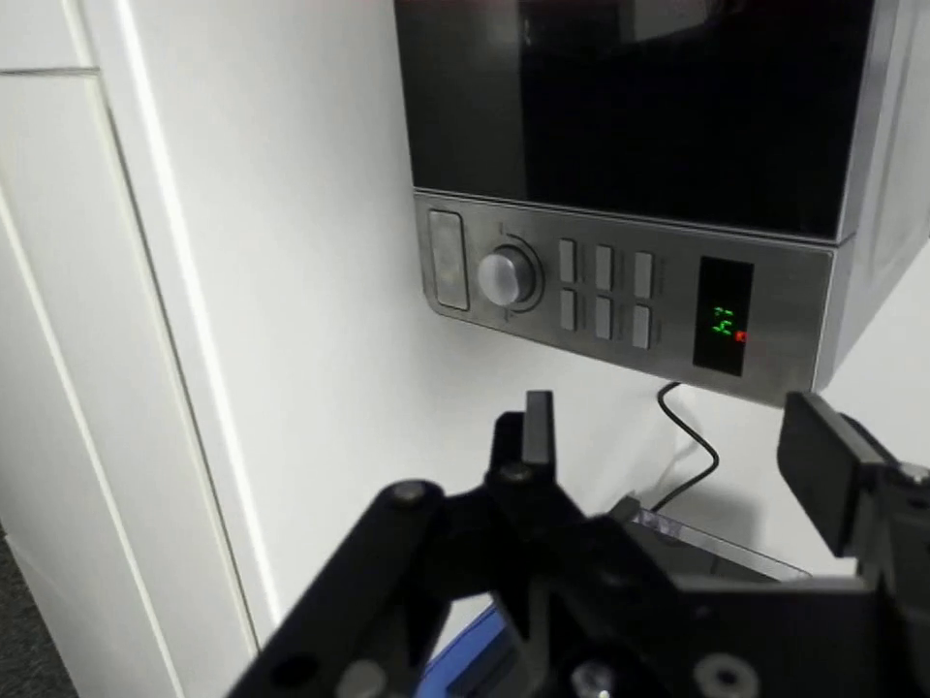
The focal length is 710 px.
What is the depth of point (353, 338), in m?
0.397
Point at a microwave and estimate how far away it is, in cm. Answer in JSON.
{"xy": [685, 151], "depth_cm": 28.8}
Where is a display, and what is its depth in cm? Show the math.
Location: (724, 299)
Edges: (717, 370), (727, 260)
Size in the image = √((727 - 717)² + (370 - 260)²) = 110 px
Actual size ≈ 4.9 cm
Depth = focal length × actual size / size in the image = 710 × 4.9 / 110 = 31.6 cm
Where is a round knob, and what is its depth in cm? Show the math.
Location: (508, 272)
Edges: (494, 251), (518, 301)
Size in the image = √((518 - 494)² + (301 - 251)²) = 55 px
Actual size ≈ 2.8 cm
Depth = focal length × actual size / size in the image = 710 × 2.8 / 55 = 36.1 cm
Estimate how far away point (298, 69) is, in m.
0.337
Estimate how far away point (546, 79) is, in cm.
32.2
